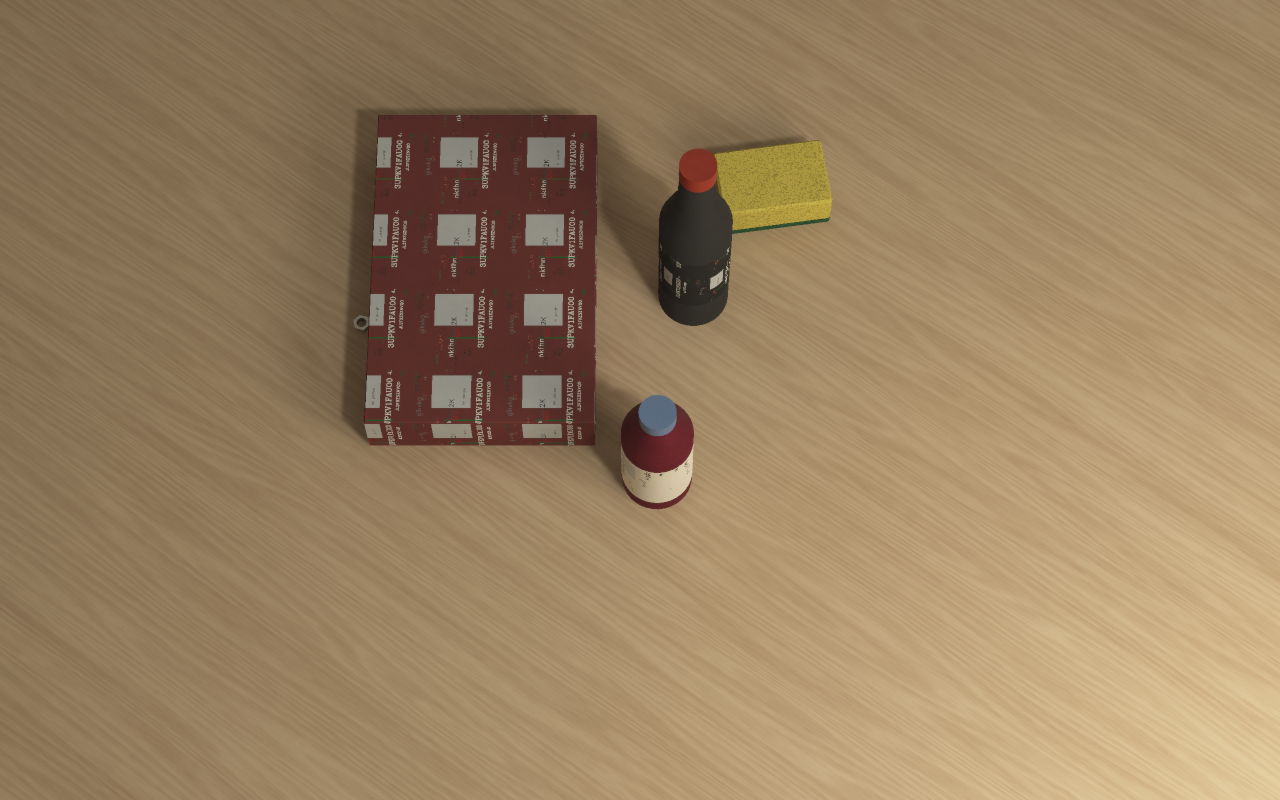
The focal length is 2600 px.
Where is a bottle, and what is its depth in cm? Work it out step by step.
Location: (695, 244)
Endpoints: (659, 236), (731, 237)
Span in pixels = √((731 − 659)² + (237 − 236)²) = 72 px
Physical span ≈ 5.8 cm
Distance = focal length × physical span / span in pixels = 2600 × 5.8 / 72 = 209.4 cm
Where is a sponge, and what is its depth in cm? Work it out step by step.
Location: (775, 186)
Endpoints: (768, 146), (778, 227)
Span in pixels = √((778 − 768)² + (227 − 146)²) = 82 px
Physical span ≈ 7.1 cm
Distance = focal length × physical span / span in pixels = 2600 × 7.1 / 82 = 225.1 cm
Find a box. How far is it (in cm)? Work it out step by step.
Location: (483, 281)
Endpoints: (479, 445), (482, 115)
Span in pixels = √((482 − 479)² + (445 − 115)²) = 330 px
Physical span ≈ 29.6 cm
Distance = focal length × physical span / span in pixels = 2600 × 29.6 / 330 = 233.2 cm
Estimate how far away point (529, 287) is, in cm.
218.3
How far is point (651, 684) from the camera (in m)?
2.098
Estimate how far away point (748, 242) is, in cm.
225.6
